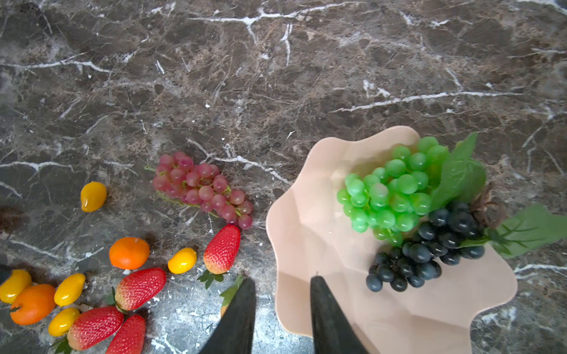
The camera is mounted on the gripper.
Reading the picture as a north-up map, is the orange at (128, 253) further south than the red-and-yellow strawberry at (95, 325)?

no

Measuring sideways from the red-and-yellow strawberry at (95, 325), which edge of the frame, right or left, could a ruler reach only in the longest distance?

right

